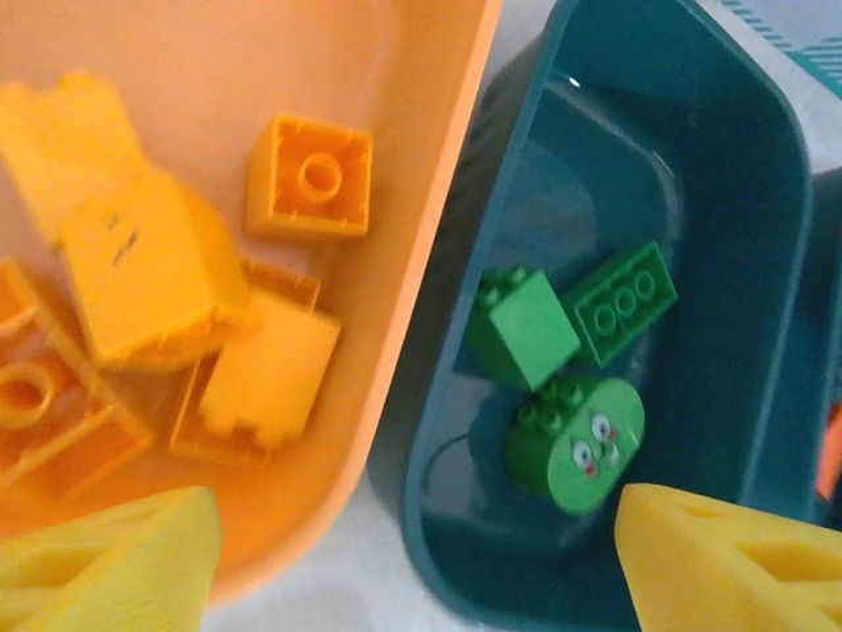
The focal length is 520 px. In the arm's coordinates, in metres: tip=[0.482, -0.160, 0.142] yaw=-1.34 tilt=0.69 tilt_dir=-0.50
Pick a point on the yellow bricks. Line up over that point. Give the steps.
Yellow bricks: pixel (309, 174)
Spot straight below the gripper: (307, 447)
Error right in the picture ≈ 0.003 m
Error up in the picture ≈ 0.084 m
Picture right, in the arm's axes = (cos(yaw), sin(yaw)) = (cos(-1.34), sin(-1.34)) = (0.229, -0.973)
Picture up, in the arm's axes = (-sin(yaw), cos(yaw)) = (0.973, 0.229)
Move = error right · picture right + error up · picture up = 0.003 · (0.229, -0.973) + 0.084 · (0.973, 0.229) = (0.082, 0.016) m
New position = tip + move = (0.482, -0.160) + (0.082, 0.016) = (0.564, -0.144) m
Distance to move = √(0.082² + 0.016²) = 0.084 m
Lined up before moving (within 0.02 m)? 0.084 ≥ 0.02, so no
